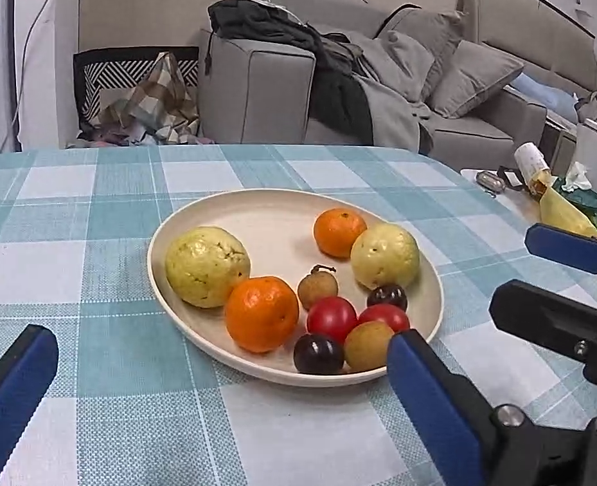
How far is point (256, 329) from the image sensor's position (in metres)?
0.194

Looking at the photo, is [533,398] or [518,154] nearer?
[533,398]

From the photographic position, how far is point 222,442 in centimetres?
16.6

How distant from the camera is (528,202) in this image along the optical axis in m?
0.788

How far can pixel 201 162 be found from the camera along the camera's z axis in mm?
428

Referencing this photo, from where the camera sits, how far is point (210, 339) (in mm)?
213

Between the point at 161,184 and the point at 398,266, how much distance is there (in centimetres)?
24.2

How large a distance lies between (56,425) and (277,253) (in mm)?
194

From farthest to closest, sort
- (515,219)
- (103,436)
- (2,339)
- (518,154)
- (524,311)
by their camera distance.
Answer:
1. (518,154)
2. (515,219)
3. (2,339)
4. (103,436)
5. (524,311)

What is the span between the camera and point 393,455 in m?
0.175

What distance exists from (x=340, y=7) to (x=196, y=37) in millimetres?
646

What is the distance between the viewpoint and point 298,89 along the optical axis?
97.0 centimetres

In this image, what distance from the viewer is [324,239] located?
0.973ft

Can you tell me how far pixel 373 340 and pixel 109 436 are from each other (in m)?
0.135

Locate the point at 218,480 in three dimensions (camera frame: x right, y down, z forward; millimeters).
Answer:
(-30, 105, 149)

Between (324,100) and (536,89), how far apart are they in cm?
143.2

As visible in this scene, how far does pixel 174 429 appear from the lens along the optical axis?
165 mm

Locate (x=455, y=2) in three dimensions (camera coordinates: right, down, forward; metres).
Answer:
(0.929, -1.256, 1.744)

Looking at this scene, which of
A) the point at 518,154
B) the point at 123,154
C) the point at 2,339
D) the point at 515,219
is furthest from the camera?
the point at 518,154

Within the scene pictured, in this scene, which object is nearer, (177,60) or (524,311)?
(524,311)

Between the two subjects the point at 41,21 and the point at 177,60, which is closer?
the point at 41,21

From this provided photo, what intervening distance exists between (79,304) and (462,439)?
22.2 centimetres

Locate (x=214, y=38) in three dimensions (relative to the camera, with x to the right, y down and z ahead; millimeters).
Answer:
(-251, -661, 1140)
